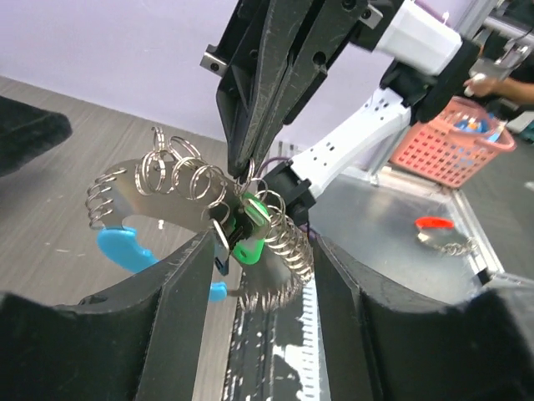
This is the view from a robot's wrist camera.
To shift the view from the green-tagged key located at (250,231) toward the light-blue crescent located at (125,247), should the camera pan left or right?
=> left
Gripper's leading side when heading for the light-blue crescent located at (125,247), camera view: right or left?
=> left
